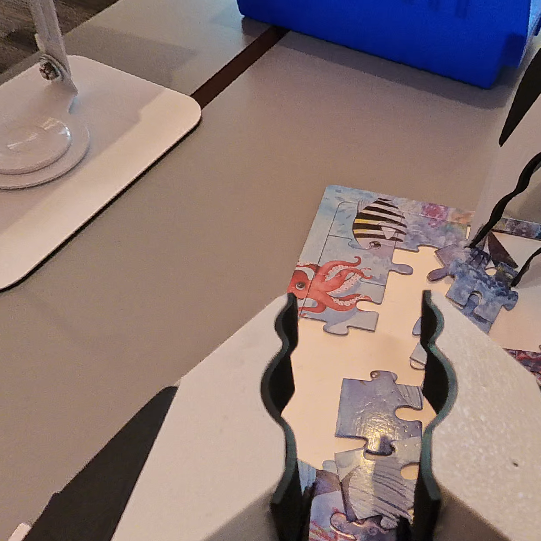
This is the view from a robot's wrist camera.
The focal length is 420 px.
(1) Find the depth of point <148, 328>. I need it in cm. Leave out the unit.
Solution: 27.2
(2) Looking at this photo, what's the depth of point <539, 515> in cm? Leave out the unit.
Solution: 5.3
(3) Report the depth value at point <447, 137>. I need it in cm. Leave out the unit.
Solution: 34.8
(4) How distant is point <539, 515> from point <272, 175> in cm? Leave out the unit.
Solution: 31.1
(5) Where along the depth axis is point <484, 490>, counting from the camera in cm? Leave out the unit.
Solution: 5.9
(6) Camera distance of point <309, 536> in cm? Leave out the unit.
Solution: 18.4
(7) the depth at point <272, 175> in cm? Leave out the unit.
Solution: 34.3
